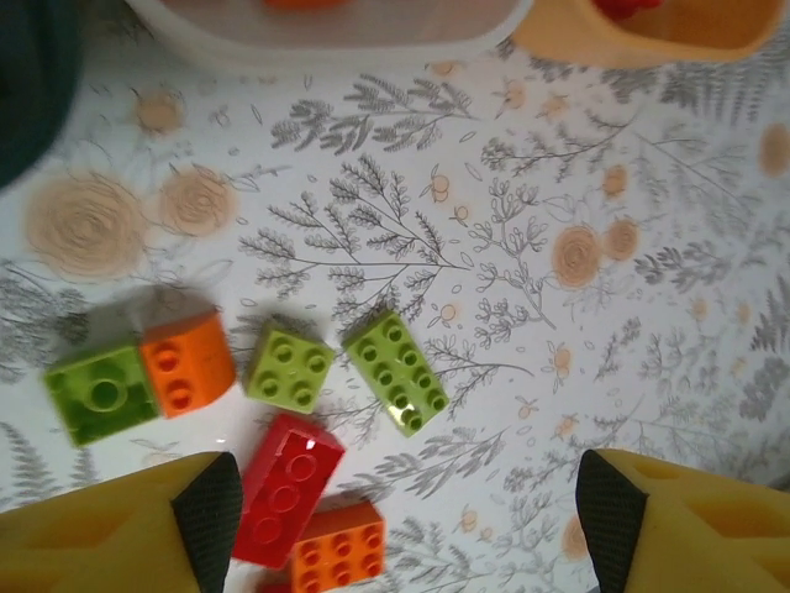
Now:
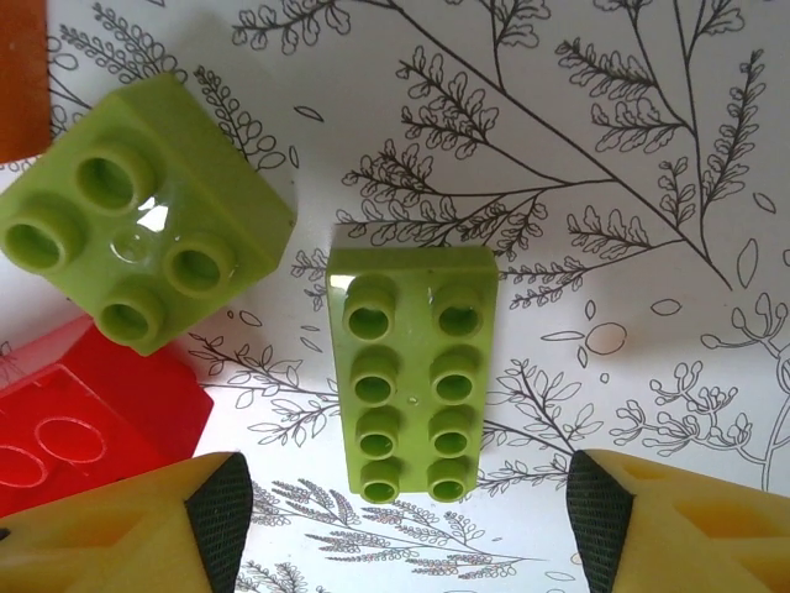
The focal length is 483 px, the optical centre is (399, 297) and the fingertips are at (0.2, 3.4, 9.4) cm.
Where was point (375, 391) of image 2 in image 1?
[387, 379]
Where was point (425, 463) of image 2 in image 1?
[423, 398]
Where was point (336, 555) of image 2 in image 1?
[425, 493]
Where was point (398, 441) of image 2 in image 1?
[408, 397]
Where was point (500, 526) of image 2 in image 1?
[479, 420]
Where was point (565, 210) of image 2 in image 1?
[402, 283]
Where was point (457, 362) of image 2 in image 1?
[405, 349]
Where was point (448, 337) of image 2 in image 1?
[396, 342]
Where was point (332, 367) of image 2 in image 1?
[366, 388]
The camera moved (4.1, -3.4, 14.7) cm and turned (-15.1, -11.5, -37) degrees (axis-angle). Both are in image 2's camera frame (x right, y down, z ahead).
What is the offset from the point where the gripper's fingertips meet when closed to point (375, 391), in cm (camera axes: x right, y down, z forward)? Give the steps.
In image 1: (387, 379)
Lens distortion: small
With the camera's turn undone = (387, 379) rotated by (15.1, 11.5, 37) degrees = (471, 266)
Shift in y = 266 − 391 = -125 px
Pixels from centre = 266 − 297 = -31 px
Depth = (focal length × move down − pixels from centre × move ahead) ÷ shift = (483 × (-3.4) − (-31) × 14.7) ÷ (-125) = (-1642.2 − (-455.7)) ÷ (-125) = -1186.5 ÷ (-125) = 9.5 cm
Right of the camera = (x − centre x) × depth ÷ focal length = (375 − 399) × 9.5 ÷ 483 = -0.5 cm
Down from the camera = (y − centre y) × depth ÷ focal length = (391 − 297) × 9.5 ÷ 483 = 1.8 cm
Offset = (right, down, depth) − fingertips = (-0.5, 1.8, 9.5) − (0.2, 3.4, 9.4) = (-0.7, -1.6, 0.1) cm
Between the fingers? maybe
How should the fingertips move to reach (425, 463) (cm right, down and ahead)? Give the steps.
In image 1: (423, 398)
Lens distortion: small
With the camera's turn undone = (423, 398) rotated by (15.1, 11.5, 37) degrees = (488, 303)
Shift in y = 303 − 463 = -160 px
Pixels from centre = 303 − 297 = 6 px
Depth = (focal length × move down − pixels from centre × move ahead) ÷ shift = (483 × (-3.4) − 6 × 14.7) ÷ (-160) = (-1642.2 − 88.2) ÷ (-160) = -1730.4 ÷ (-160) = 10.8 cm
Right of the camera = (x − centre x) × depth ÷ focal length = (425 − 399) × 10.8 ÷ 483 = 0.6 cm
Down from the camera = (y − centre y) × depth ÷ focal length = (463 − 297) × 10.8 ÷ 483 = 3.7 cm
Offset = (right, down, depth) − fingertips = (0.6, 3.7, 10.8) − (0.2, 3.4, 9.4) = (0.4, 0.3, 1.4) cm
Between the fingers? maybe
